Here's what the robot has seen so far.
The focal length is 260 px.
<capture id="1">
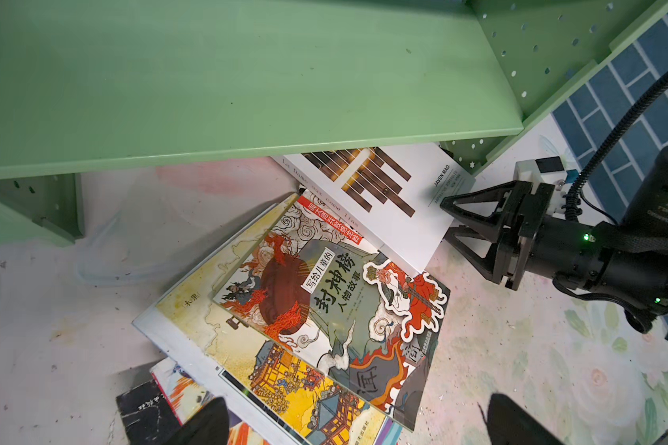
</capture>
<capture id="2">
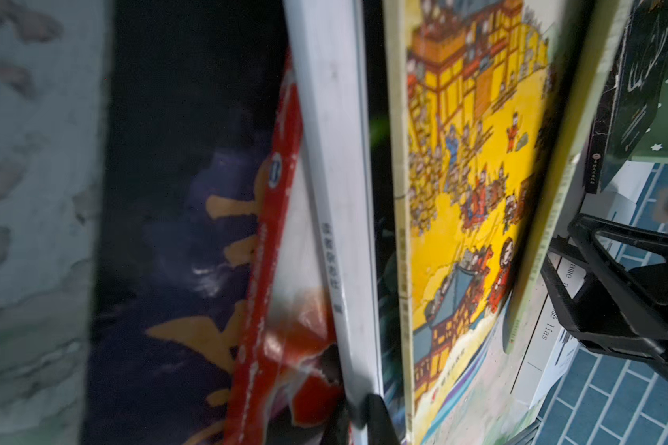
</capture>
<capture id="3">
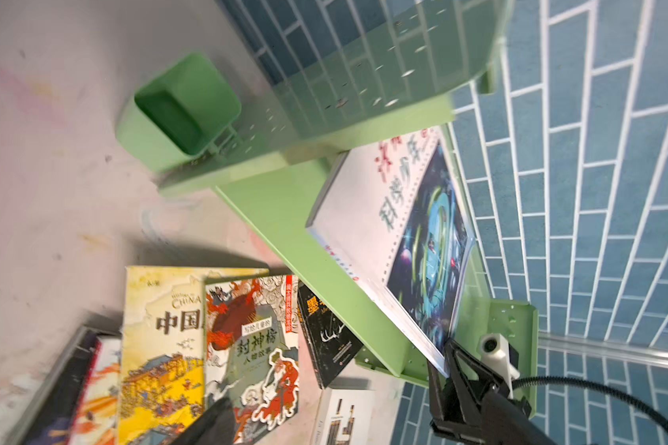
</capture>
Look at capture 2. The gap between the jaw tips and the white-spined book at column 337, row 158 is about 7.9 cm.
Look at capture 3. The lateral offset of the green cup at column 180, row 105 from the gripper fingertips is 21.0 cm to the left.
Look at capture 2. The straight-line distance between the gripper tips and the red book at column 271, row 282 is 5.6 cm.
